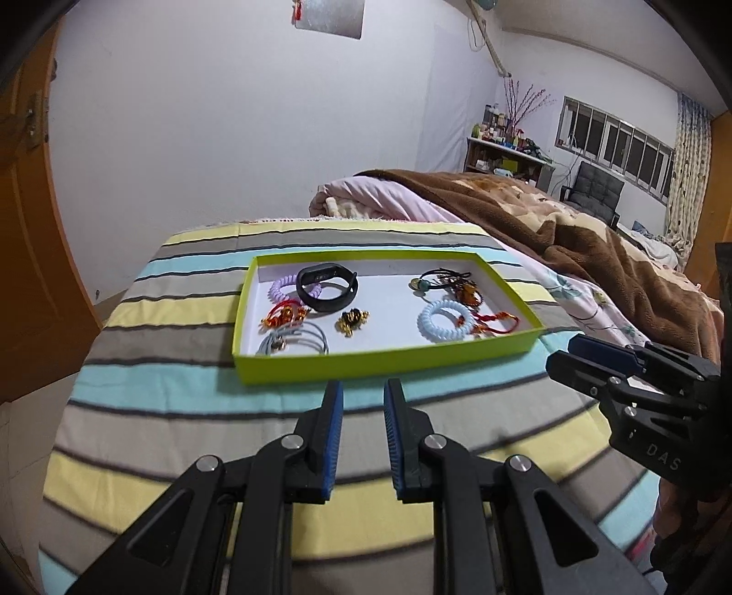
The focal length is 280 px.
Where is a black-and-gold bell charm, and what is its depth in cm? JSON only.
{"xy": [352, 319], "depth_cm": 25.7}
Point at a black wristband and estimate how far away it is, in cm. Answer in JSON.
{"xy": [311, 275], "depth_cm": 28.4}
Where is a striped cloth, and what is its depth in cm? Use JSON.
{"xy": [158, 397], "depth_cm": 17.6}
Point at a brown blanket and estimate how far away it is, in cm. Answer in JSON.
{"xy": [575, 244], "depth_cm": 56.2}
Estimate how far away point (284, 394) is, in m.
0.199
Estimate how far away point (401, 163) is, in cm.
167.2
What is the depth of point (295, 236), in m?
0.400
